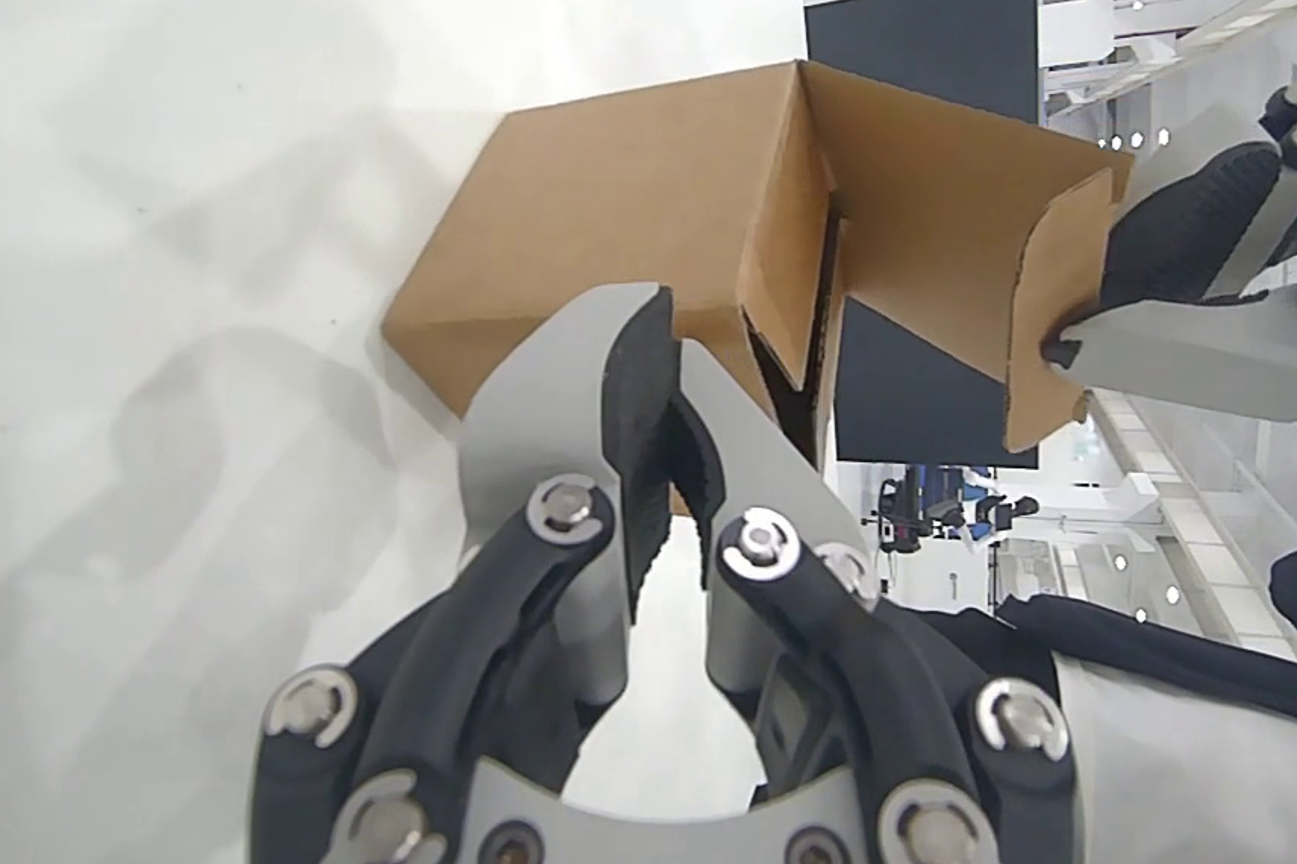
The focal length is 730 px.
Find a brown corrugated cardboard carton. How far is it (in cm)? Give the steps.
Location: (778, 191)
Edges: (446, 214), (1095, 295)
Size in pixels = √((1095 − 446)² + (295 − 214)²) = 654 px
Physical size ≈ 14.7 cm
Distance from the camera = focal length × physical size ÷ size in pixels = 730 × 14.7 ÷ 654 = 16.4 cm
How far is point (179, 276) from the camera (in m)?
0.119
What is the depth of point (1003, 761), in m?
0.068
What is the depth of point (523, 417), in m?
0.102
